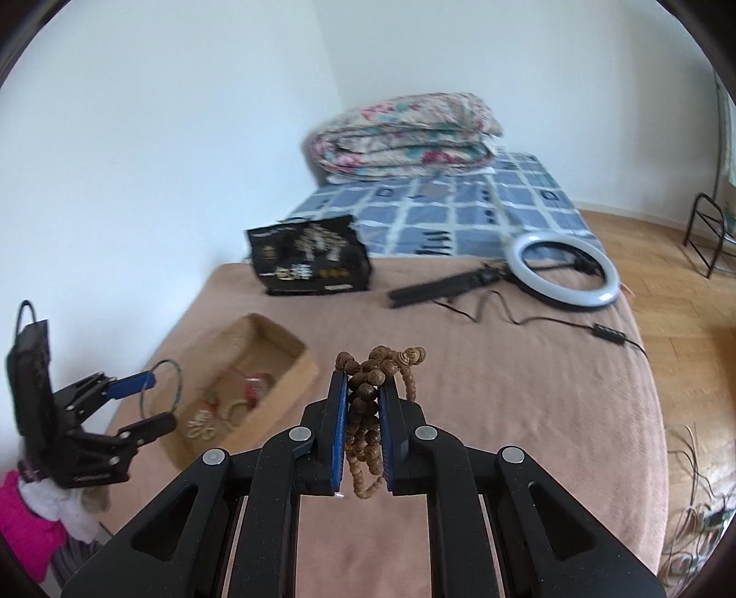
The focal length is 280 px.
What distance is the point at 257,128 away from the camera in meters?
0.790

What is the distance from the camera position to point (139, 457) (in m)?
0.336

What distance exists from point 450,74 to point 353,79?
0.505 meters

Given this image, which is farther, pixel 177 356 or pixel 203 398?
pixel 177 356

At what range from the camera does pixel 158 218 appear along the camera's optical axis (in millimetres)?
537

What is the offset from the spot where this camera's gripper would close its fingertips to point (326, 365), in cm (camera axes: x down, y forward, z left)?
(5.4, 29.9, 5.5)

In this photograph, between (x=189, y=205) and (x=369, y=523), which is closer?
(x=369, y=523)

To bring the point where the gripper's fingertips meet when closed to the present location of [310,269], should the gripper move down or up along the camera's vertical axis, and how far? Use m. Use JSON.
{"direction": "up", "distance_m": 0.105}

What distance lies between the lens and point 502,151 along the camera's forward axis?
118.1 centimetres

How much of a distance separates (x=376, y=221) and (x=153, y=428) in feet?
2.399

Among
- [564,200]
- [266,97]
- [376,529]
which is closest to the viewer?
[376,529]

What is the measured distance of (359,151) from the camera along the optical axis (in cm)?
100.3

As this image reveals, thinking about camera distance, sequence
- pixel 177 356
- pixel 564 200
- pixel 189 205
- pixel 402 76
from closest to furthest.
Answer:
pixel 177 356 → pixel 189 205 → pixel 564 200 → pixel 402 76

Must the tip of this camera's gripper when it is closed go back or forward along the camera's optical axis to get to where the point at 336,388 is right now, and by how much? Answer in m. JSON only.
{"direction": "back", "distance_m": 0.023}

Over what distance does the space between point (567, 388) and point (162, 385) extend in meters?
0.702

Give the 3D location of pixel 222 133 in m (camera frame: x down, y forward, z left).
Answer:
(-0.518, 0.662, 0.419)

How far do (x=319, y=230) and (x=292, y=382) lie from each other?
10.50 inches

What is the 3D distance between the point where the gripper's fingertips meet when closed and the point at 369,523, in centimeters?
23.1

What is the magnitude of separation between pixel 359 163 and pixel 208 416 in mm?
1012

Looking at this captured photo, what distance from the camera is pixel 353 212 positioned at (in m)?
0.862

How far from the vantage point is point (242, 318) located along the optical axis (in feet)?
1.518

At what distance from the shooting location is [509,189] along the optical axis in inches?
32.05

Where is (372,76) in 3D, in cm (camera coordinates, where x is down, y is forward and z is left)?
(-119.6, 111.9, -5.5)

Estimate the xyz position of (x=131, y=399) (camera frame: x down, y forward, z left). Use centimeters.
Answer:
(20.4, 43.9, 49.9)

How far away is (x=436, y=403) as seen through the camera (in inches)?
13.40

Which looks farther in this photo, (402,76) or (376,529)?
(402,76)

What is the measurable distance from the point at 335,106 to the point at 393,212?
0.913m
